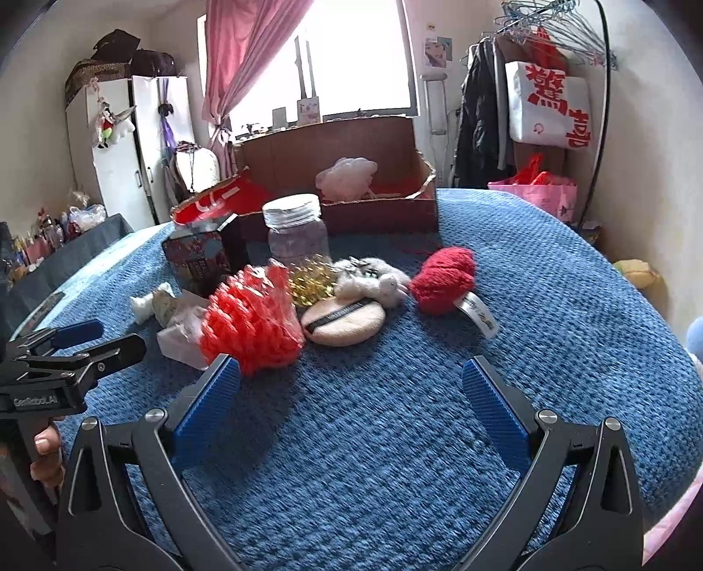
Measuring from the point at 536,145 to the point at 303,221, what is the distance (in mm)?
1074

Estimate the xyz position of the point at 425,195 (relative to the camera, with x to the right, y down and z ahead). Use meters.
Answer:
(0.079, -0.088, 0.263)

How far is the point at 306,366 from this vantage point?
0.499 feet

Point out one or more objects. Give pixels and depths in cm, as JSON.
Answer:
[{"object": "small white fluffy toy", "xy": [374, 279], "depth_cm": 19.8}, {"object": "round beige powder puff", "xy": [345, 323], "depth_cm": 16.4}]

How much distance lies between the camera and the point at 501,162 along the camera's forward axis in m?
0.887

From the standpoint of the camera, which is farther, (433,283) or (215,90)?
(215,90)

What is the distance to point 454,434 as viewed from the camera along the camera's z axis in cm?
10.3

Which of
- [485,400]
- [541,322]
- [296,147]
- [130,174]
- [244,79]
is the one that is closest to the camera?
[485,400]

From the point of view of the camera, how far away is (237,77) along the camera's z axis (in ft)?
5.149

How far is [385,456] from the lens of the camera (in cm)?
10.0

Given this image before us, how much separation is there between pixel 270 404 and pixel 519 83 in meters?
1.105

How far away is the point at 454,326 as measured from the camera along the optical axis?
0.542ft

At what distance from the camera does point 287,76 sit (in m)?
1.650

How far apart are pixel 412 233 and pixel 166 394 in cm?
27.9

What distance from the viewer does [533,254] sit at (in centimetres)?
23.2

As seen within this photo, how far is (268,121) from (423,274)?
7.340ft

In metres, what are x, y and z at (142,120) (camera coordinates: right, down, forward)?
(-1.441, -1.122, 1.224)

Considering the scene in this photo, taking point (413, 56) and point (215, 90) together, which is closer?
point (413, 56)
